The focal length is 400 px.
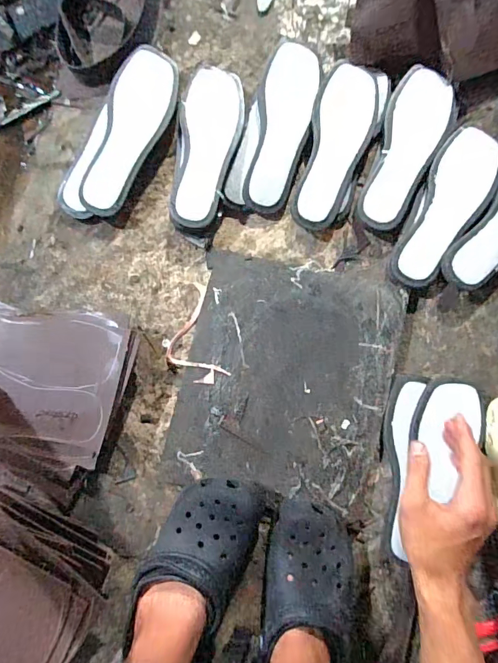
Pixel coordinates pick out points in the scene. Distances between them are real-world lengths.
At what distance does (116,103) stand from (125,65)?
5.4 cm

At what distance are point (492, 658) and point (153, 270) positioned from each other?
0.661 metres

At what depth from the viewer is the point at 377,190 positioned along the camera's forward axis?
568mm

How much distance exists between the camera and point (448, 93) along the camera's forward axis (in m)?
0.581

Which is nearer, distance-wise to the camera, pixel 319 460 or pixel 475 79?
pixel 319 460

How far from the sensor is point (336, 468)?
20.76 inches

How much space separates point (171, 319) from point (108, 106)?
308 mm

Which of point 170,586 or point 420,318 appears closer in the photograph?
point 170,586

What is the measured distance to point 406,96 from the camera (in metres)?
0.583

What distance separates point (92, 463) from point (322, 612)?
12.90 inches

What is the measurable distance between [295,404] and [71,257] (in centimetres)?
38.1

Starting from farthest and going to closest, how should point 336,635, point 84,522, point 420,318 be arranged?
point 420,318, point 84,522, point 336,635

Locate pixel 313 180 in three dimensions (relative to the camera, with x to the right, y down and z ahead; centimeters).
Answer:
(8.8, -20.8, 56.2)

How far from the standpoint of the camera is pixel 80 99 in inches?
24.83

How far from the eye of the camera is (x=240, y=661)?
1.565 ft

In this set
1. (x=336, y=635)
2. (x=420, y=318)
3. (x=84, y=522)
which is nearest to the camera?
(x=336, y=635)

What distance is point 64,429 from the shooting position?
1.635ft

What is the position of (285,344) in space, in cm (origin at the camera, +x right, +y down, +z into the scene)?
(4.9, 1.9, 54.9)

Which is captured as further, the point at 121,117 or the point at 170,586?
the point at 121,117

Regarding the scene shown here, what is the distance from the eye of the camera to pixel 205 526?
47.5 centimetres

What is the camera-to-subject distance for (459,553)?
356mm

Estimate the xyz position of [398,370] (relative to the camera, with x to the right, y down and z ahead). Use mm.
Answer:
(204, 55, 553)

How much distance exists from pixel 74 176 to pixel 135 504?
46.6cm
